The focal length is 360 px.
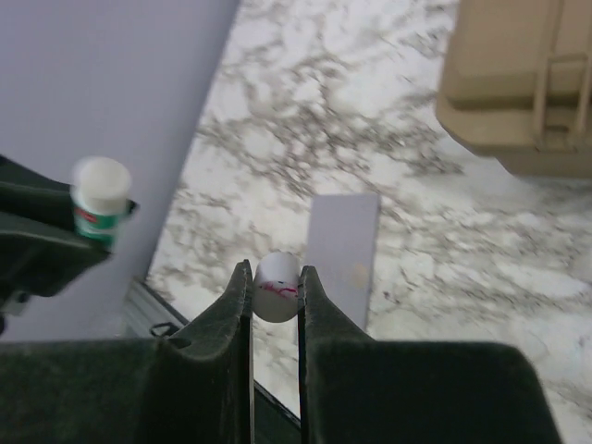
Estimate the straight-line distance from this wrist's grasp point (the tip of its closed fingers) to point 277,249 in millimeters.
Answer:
425

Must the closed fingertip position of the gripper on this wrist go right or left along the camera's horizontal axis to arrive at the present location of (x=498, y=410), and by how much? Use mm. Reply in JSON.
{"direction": "right", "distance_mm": 22}

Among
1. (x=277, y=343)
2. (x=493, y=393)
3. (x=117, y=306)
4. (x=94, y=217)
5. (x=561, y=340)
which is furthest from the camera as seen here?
(x=117, y=306)

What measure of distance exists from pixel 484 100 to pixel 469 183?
0.212 metres

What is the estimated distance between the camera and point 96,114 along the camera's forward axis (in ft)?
2.168

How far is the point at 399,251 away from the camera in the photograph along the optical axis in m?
0.452

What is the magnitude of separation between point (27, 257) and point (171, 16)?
673 millimetres

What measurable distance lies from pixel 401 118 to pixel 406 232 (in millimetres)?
153

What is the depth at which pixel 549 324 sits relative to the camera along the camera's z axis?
0.347 m

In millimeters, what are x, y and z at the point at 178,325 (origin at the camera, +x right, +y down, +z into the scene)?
(-228, 191, 688)

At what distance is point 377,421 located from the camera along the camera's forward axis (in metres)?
0.029

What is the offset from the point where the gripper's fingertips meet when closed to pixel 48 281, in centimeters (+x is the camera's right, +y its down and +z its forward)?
(-13.8, 1.3, 5.7)

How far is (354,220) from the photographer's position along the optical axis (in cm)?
49.7

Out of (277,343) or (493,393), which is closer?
(493,393)

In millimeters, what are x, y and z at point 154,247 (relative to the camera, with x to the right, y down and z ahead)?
(-334, 52, 834)

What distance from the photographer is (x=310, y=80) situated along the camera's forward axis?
0.591 meters

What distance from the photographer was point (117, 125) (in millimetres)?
692

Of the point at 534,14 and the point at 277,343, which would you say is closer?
the point at 534,14

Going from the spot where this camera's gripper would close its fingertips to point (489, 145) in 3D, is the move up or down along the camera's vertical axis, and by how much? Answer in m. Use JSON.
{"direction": "up", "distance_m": 0.071}

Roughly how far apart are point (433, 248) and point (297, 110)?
0.319 metres

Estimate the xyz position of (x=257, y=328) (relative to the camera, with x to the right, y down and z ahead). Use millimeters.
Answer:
(-10, 26, 89)

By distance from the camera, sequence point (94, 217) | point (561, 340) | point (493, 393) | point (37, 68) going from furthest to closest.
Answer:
1. point (37, 68)
2. point (561, 340)
3. point (94, 217)
4. point (493, 393)

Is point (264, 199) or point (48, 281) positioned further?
point (264, 199)

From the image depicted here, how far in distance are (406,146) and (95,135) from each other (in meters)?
0.560

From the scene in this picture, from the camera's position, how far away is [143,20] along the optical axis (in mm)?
670

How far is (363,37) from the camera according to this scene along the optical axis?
54.0cm

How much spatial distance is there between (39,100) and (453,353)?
0.747 metres
